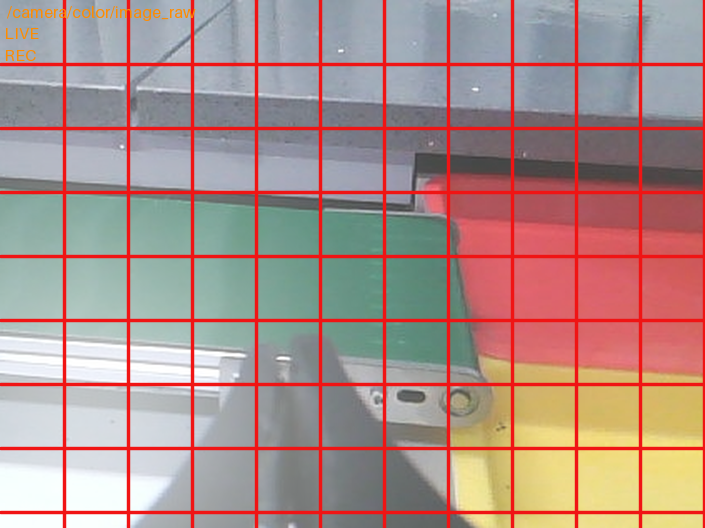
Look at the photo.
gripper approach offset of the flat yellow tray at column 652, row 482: 20.6 cm.
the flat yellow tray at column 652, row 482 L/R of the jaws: Right.
